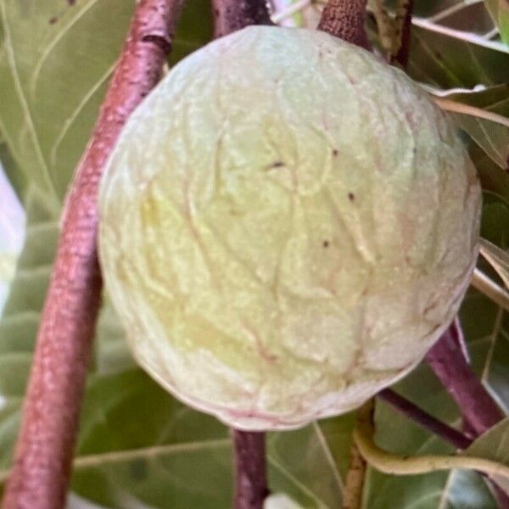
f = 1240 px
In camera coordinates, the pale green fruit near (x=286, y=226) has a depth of 241 millimeters.
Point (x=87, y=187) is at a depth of 274 millimeters.
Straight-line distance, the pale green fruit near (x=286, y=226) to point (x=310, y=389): 35 millimeters.
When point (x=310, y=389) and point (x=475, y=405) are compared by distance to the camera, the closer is point (x=310, y=389).
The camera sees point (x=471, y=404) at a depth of 320 millimeters.
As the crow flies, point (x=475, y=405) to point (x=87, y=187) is 118 millimeters.
